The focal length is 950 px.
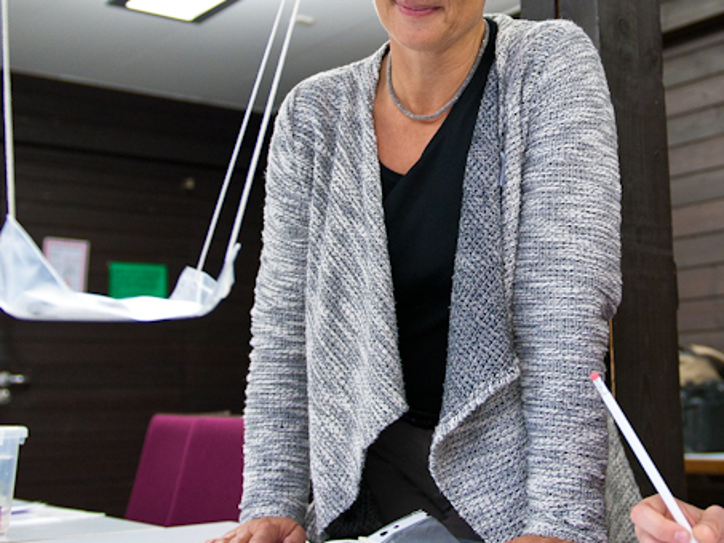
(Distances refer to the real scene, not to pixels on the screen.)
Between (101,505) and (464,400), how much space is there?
5197mm

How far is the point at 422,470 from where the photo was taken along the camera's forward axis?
106 centimetres

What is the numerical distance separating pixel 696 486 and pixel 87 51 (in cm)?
389

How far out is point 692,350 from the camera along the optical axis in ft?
10.1

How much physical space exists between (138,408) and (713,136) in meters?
3.88

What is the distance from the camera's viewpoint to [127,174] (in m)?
6.09

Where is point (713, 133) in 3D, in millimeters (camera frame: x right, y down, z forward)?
(1401, -549, 3614)

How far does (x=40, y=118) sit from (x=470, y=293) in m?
5.17

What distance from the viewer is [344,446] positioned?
108 cm

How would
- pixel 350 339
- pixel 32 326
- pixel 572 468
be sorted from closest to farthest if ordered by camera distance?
1. pixel 572 468
2. pixel 350 339
3. pixel 32 326

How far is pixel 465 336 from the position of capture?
99 centimetres

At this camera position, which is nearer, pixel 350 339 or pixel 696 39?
pixel 350 339

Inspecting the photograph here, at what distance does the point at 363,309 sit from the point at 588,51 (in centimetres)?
39

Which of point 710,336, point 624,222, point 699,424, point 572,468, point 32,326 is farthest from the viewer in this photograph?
point 32,326

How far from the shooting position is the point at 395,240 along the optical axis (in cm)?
113

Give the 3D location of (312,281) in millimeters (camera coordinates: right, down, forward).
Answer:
(-57, 12, 1154)

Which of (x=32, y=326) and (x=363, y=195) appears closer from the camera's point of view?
(x=363, y=195)

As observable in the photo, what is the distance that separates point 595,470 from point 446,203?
0.36m

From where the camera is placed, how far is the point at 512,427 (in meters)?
0.96

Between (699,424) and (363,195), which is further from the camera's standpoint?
(699,424)

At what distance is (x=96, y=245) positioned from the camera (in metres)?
5.94

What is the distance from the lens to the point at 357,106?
1.18 metres

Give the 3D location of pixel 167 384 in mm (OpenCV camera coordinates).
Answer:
(-1181, 687, 6148)
